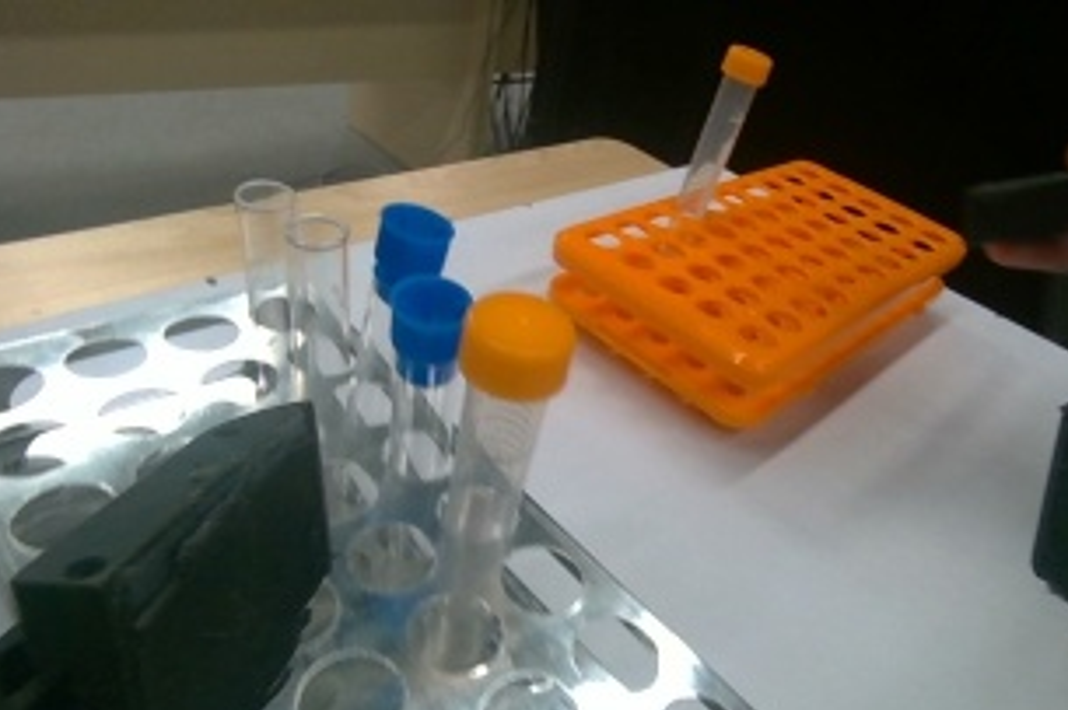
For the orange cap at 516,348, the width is 0.019 metres.
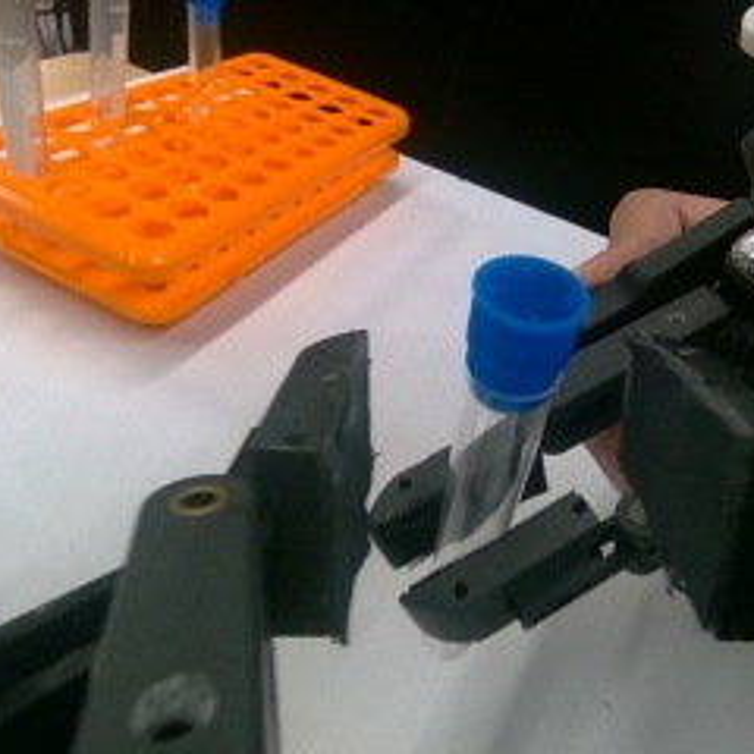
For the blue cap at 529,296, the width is 0.015 metres.
